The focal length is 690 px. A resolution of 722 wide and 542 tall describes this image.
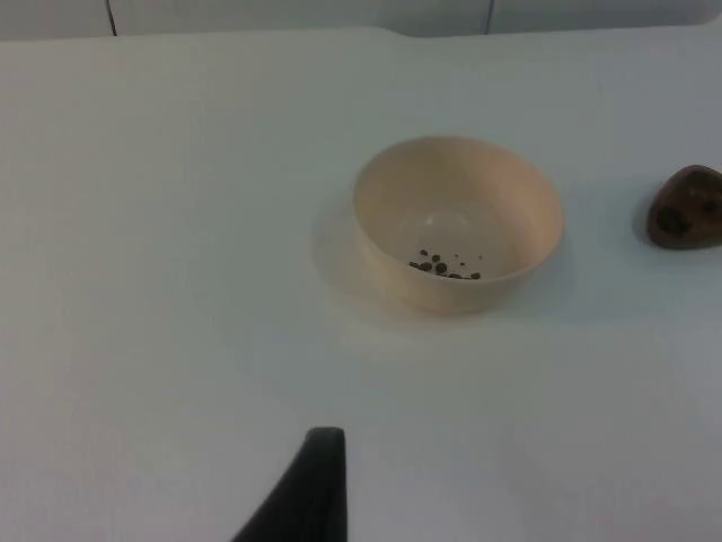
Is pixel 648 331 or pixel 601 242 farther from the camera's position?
pixel 601 242

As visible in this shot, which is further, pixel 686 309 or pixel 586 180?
pixel 586 180

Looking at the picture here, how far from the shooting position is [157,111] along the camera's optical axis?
2.069 ft

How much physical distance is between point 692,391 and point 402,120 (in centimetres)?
34.0

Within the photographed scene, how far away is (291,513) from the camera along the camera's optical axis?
0.088m

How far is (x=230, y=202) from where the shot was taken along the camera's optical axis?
55.9 cm

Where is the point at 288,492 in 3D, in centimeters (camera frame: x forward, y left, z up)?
(9.4, 1.0, -2.8)

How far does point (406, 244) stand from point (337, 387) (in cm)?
13.9

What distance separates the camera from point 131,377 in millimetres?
448

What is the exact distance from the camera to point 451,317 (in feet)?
1.623

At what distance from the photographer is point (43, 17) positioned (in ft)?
2.219

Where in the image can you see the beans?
(442, 268)

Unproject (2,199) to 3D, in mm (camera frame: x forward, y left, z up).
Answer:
(545, 283, 66)

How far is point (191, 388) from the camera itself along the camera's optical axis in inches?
17.54

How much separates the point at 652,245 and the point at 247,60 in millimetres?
419

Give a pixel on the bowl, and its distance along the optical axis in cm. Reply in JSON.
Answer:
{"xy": [457, 220], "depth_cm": 55.2}

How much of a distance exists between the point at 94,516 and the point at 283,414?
120 mm

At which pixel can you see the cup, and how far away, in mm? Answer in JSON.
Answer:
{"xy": [687, 208], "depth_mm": 566}

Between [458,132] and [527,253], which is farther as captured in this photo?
[458,132]

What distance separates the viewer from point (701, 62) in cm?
73.9
